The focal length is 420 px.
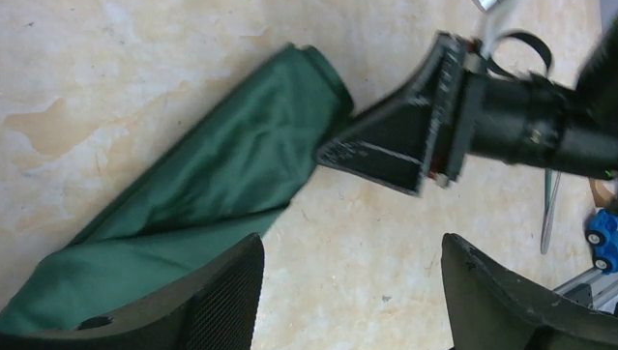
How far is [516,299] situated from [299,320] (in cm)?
26.3

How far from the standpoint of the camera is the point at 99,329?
7.1cm

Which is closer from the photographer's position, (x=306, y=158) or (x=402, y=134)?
(x=402, y=134)

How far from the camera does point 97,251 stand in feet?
0.779

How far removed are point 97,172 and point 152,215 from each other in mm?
40

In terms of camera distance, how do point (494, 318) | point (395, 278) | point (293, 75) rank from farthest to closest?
point (395, 278) → point (293, 75) → point (494, 318)

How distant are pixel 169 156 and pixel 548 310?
0.246 m

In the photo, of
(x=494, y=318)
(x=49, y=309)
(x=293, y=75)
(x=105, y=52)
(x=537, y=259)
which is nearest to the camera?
(x=494, y=318)

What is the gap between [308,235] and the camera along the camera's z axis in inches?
13.15

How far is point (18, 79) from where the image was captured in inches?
9.53

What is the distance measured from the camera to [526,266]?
1.648 ft

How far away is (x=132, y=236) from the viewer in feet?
0.835

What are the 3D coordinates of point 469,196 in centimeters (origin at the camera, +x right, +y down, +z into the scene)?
(17.8, 2.4, 44.6)

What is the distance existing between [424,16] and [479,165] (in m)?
0.172

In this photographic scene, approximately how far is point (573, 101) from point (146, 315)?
0.850ft

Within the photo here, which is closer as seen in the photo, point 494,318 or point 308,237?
point 494,318

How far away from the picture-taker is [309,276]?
332 mm

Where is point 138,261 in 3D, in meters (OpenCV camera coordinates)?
(-0.097, 0.050, 0.248)

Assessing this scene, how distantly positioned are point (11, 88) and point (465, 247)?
246mm

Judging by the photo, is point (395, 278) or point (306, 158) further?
point (395, 278)

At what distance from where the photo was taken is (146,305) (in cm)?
9.0

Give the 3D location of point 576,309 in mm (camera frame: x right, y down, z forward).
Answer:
(53, 27, 76)

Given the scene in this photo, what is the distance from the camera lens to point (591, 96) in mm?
223
